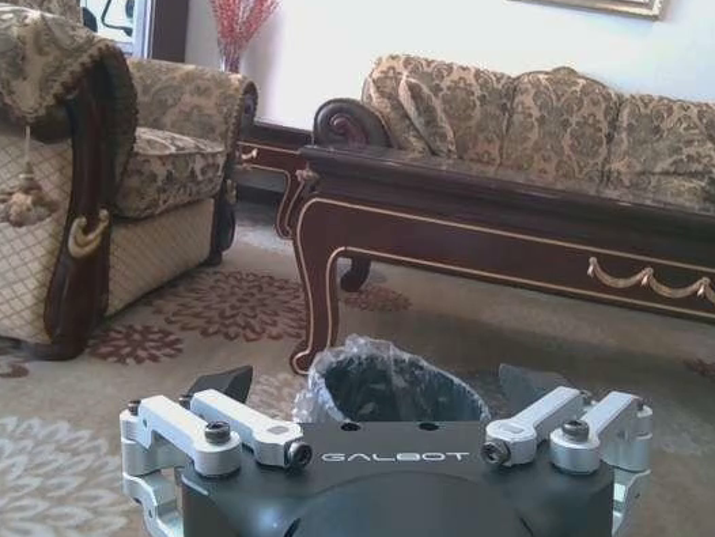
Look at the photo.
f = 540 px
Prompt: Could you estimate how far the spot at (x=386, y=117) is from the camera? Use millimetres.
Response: 2329 mm

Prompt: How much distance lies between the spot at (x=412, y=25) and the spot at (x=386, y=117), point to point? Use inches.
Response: 37.9 in

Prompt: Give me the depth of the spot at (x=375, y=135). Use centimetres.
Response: 223.8 cm

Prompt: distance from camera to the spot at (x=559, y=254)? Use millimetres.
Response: 1099 mm

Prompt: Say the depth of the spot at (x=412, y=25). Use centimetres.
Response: 296.0 cm

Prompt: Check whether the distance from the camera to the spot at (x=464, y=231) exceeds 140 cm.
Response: nope

